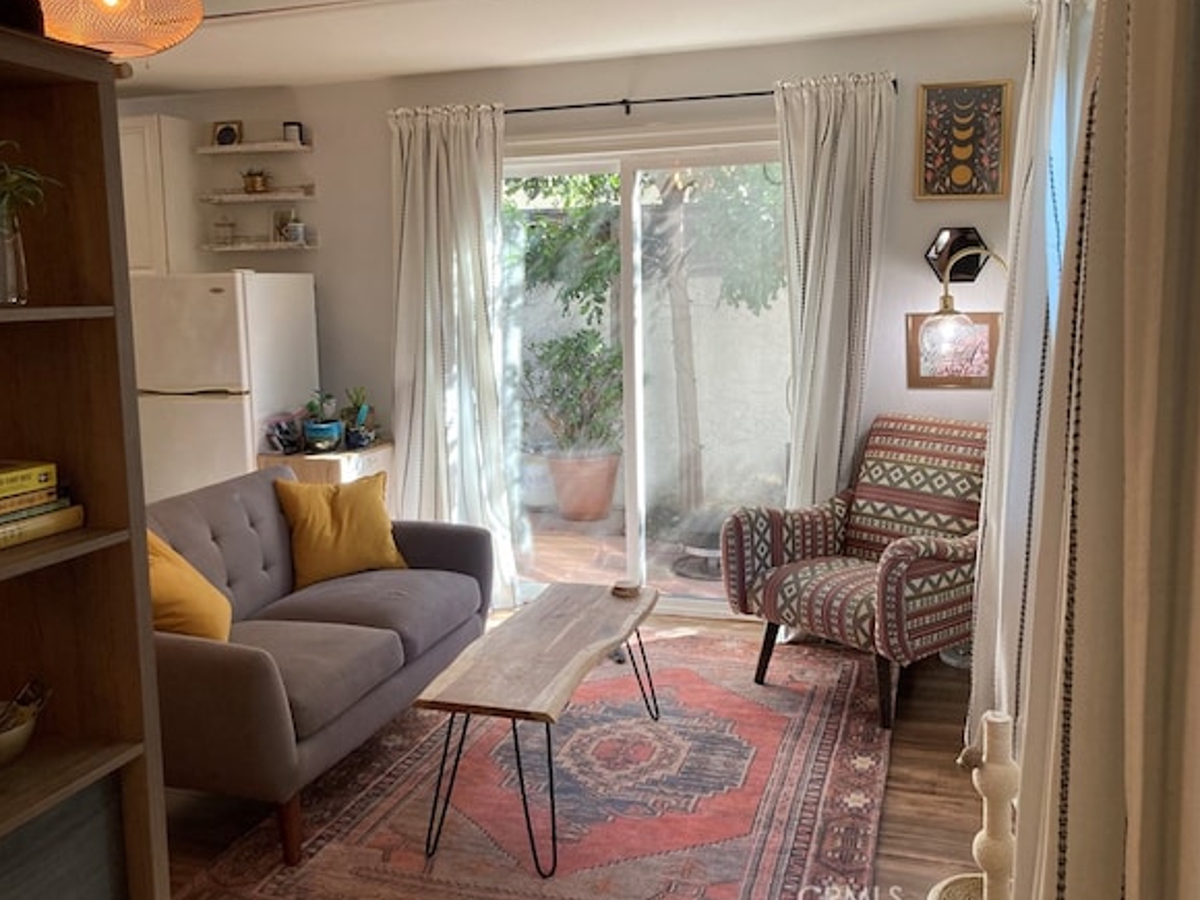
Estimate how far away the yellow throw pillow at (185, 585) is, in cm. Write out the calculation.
Edges: (157, 534), (157, 631)
True size ≈ 26.4 cm
Apparent size = 631 − 534 = 97 px
Focal length ≈ 1100 px
Distance = focal length × true size / apparent size = 1100 × 26.4 / 97 = 299.4 cm
